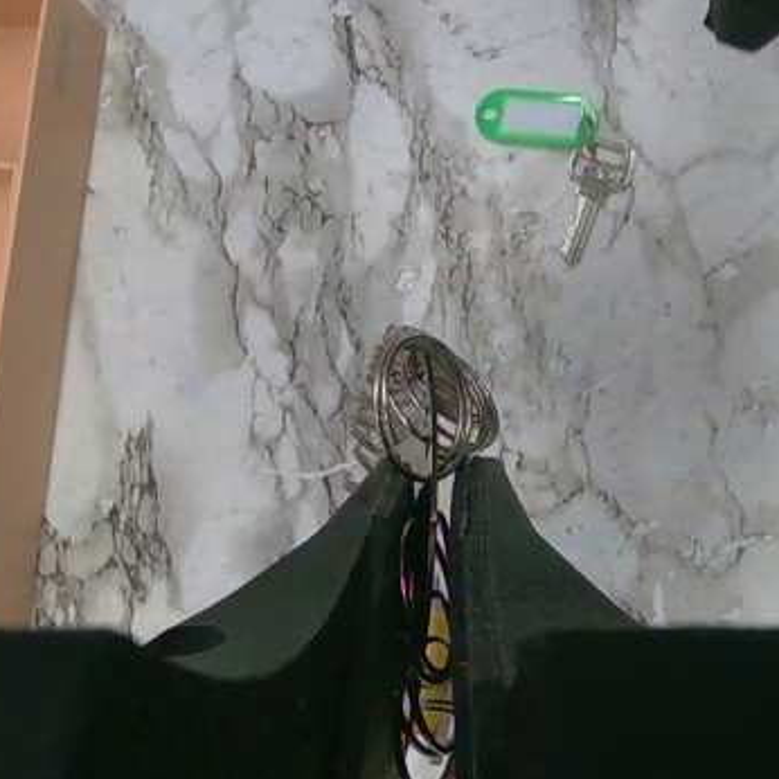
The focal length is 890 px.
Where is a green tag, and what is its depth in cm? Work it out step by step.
Location: (514, 118)
Edges: (475, 115), (597, 122)
Size in pixels = sqrt((597 - 475)**2 + (122 - 115)**2) = 122 px
True size ~ 4.8 cm
Depth = focal length * true size / size in pixels = 890 * 4.8 / 122 = 35.0 cm
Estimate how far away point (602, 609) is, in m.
0.085
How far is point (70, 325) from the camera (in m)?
0.360
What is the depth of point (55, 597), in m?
0.341
